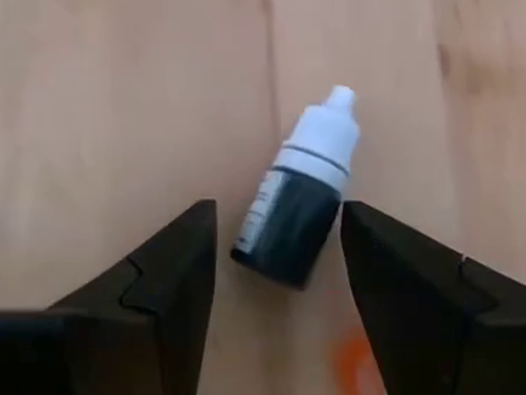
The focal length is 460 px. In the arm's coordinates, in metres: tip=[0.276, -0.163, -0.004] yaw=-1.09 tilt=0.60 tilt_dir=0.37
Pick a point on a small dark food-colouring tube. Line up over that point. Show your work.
Small dark food-colouring tube: at (296, 205)
Spot straight below the gripper: (282, 224)
Error right in the picture ≈ 0.002 m
Error up in the picture ≈ 0.004 m
Picture right, in the arm's axes = (cos(yaw), sin(yaw)) = (cos(-1.09), sin(-1.09)) = (0.462, -0.887)
Picture up, in the arm's axes = (-sin(yaw), cos(yaw)) = (0.887, 0.462)
Move = error right × picture right + error up × picture up = 0.002 × (0.462, -0.887) + 0.004 × (0.887, 0.462) = (0.004, 0.000) m
Target = tip + move = (0.276, -0.163) + (0.004, 0.000) = (0.280, -0.163) m
Distance to move = √(0.004² + 0.000²) = 0.004 m
Lined up to begin with (within 0.02 m)? 0.004 < 0.02, so yes
